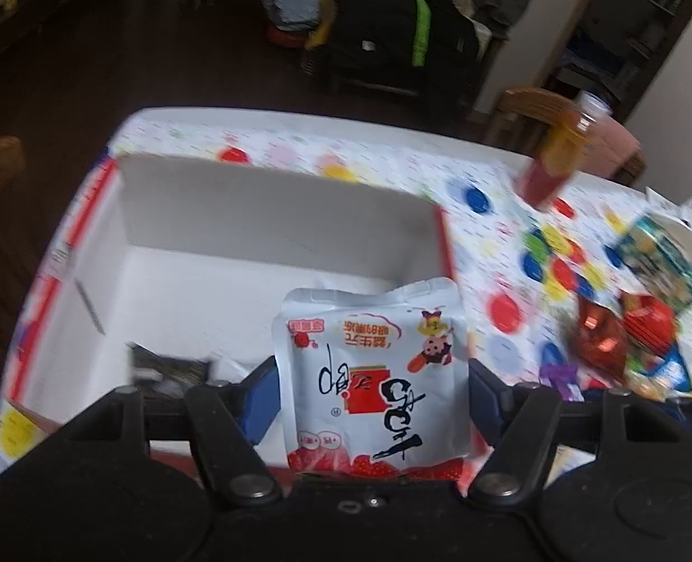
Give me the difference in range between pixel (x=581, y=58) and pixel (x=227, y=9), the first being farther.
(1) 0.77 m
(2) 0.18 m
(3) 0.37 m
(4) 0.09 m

3

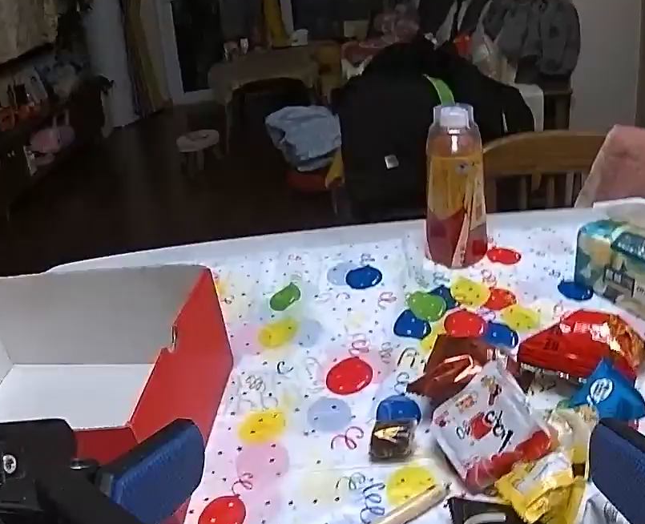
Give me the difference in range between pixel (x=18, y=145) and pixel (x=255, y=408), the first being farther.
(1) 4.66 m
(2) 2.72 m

2

